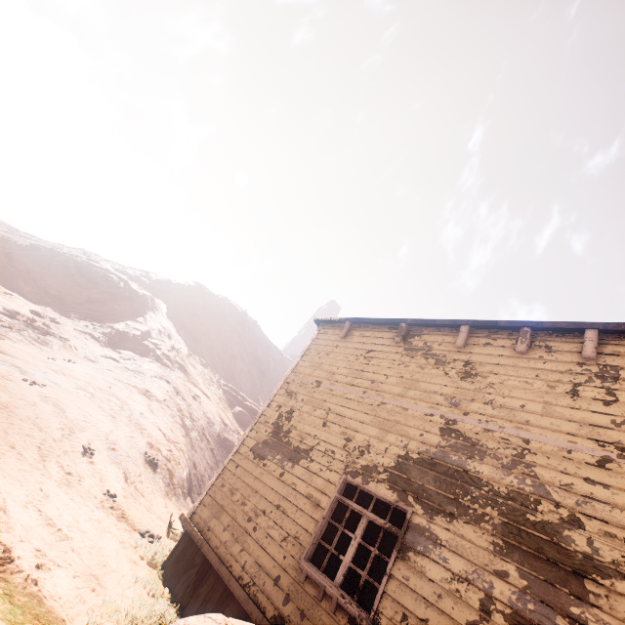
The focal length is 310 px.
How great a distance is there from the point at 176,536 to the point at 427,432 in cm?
820

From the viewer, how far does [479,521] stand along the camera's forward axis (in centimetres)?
424

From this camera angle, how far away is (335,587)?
458cm

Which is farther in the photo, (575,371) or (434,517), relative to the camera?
(575,371)

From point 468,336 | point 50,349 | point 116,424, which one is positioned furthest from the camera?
point 50,349

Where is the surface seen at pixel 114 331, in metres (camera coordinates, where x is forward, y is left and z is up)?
(24.56, 15.54, -1.50)

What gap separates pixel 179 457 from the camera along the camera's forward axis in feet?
45.5

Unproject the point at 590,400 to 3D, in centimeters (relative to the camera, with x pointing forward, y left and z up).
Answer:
(457, -407, -129)

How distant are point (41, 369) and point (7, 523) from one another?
10757mm

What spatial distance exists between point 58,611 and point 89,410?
31.0 ft

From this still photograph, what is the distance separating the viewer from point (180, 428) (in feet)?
55.1

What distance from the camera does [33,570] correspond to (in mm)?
4277

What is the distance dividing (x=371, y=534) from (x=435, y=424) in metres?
5.04

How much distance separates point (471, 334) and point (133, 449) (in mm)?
12155

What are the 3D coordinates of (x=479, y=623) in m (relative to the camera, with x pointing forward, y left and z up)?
(3.58, -1.91, -3.56)

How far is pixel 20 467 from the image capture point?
668 cm

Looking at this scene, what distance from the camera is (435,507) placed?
465 centimetres

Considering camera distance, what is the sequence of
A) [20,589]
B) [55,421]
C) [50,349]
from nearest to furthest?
[20,589] < [55,421] < [50,349]

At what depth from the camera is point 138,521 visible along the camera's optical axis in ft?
27.6

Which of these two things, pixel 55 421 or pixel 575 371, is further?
pixel 55 421

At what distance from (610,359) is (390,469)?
12.7 feet

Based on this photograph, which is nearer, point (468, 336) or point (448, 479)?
point (448, 479)

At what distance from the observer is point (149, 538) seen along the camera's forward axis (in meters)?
7.79
